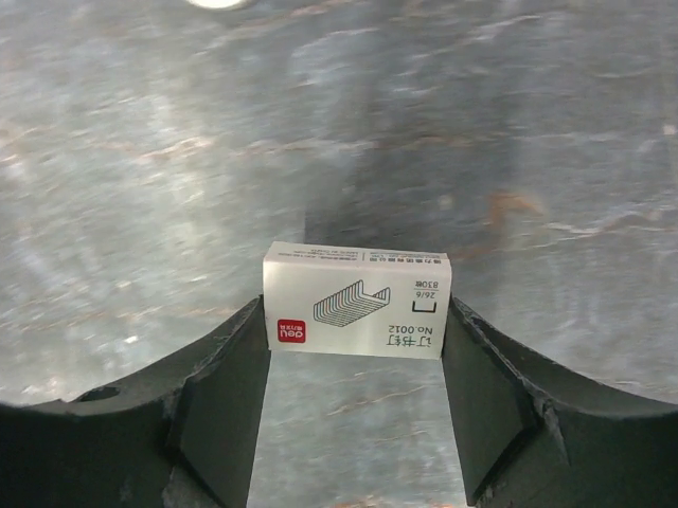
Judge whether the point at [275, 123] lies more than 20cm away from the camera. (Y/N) N
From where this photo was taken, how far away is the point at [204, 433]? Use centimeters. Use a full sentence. The range from the camera to the point at [204, 433] is 8.3cm.
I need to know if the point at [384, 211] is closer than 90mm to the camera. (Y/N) N
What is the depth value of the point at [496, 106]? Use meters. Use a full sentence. The depth of the point at [496, 106] is 0.140m.
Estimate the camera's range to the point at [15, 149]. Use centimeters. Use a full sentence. The point at [15, 149] appears at a camera distance of 15.8cm.
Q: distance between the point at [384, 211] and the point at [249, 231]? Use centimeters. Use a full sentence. The Euclidean distance from the point at [384, 211] to the point at [249, 231] measures 4.8cm.
